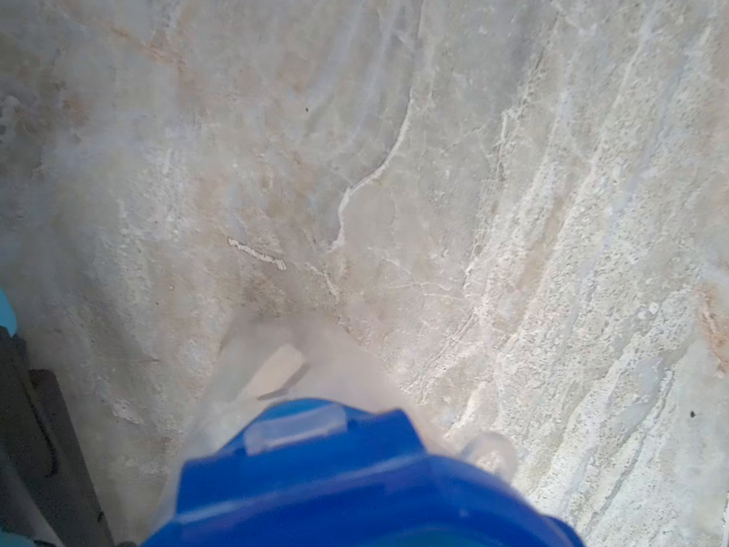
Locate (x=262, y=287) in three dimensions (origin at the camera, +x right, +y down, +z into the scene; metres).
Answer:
(-0.048, 0.007, 0.188)

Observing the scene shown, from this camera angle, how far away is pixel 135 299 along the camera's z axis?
176 mm

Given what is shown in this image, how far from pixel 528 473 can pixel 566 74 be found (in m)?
0.194

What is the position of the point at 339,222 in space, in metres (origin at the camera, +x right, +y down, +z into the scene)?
(-0.013, -0.020, 0.193)

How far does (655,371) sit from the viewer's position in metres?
0.244

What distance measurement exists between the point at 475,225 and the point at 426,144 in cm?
4.3

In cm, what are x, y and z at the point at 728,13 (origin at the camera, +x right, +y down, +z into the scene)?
(17.1, -11.3, 22.7)

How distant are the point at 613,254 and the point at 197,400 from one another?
0.222 metres

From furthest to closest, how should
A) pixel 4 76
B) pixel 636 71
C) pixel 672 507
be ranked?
1. pixel 672 507
2. pixel 636 71
3. pixel 4 76

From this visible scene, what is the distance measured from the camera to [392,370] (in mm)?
207

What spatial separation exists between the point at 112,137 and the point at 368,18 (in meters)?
0.115

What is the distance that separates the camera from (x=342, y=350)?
0.199m

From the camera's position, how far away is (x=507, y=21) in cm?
20.2

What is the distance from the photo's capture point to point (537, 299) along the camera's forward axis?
0.728 feet

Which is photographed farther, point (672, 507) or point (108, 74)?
point (672, 507)

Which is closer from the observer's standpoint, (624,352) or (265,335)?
(265,335)

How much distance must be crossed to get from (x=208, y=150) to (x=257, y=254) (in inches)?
1.77

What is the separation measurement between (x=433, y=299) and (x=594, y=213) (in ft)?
0.303

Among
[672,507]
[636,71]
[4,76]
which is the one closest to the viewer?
[4,76]

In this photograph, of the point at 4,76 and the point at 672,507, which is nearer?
the point at 4,76

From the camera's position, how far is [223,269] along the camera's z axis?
0.602ft

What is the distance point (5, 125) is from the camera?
0.159 metres

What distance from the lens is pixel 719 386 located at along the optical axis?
10.09 inches
